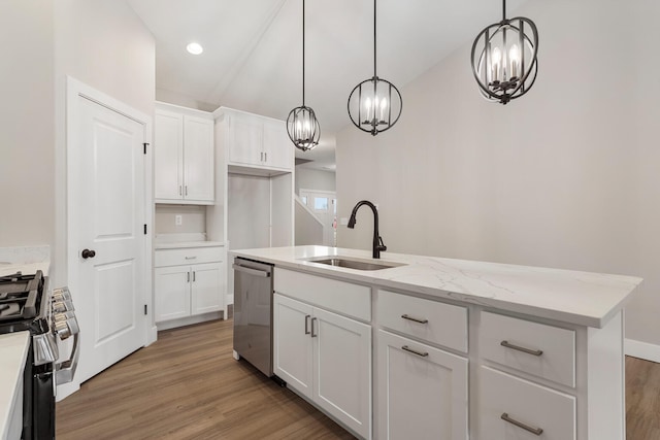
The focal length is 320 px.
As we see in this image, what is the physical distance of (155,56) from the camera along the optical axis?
132 inches

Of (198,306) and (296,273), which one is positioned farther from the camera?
(198,306)

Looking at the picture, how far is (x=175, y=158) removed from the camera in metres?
3.62

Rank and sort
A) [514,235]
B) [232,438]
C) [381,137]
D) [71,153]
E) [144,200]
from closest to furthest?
[232,438] < [71,153] < [144,200] < [514,235] < [381,137]

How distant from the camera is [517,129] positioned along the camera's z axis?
343 cm

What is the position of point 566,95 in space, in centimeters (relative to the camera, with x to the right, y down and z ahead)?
(228, -120, 309)

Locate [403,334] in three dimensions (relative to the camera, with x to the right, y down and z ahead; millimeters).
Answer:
(318, 494, 1382)

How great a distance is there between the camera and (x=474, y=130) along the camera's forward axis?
3803mm

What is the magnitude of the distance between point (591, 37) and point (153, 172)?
13.9 ft

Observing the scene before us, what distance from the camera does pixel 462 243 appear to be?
3.90m

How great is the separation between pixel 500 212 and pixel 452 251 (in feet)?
2.46

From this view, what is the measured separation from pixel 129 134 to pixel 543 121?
155 inches

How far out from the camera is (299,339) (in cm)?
197

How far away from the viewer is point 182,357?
9.05 ft

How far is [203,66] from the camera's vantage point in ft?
12.3

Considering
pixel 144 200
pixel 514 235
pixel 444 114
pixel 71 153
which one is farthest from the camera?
pixel 444 114

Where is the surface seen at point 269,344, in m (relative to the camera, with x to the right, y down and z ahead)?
(-0.42, 0.88, 2.26)

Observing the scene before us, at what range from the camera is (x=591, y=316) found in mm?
867

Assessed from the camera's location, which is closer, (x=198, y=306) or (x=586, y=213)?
(x=586, y=213)

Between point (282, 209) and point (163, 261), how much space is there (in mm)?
1742

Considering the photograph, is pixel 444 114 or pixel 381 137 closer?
pixel 444 114

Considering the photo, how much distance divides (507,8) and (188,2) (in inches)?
128

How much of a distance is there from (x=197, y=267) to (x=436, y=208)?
301 centimetres
